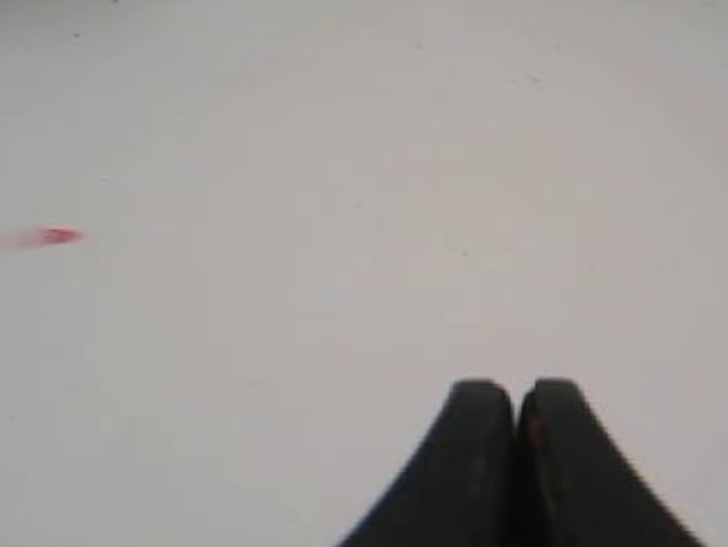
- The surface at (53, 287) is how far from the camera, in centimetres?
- Roughly 46.8 centimetres from the viewpoint.
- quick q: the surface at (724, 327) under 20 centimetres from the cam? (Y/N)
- N
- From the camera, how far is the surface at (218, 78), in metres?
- I'd estimate 0.623 metres.
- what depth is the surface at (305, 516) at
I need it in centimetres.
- 35.9 centimetres, roughly.
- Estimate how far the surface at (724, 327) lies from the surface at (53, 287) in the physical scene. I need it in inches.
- roughly 10.5 inches
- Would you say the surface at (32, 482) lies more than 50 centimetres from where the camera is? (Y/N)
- N
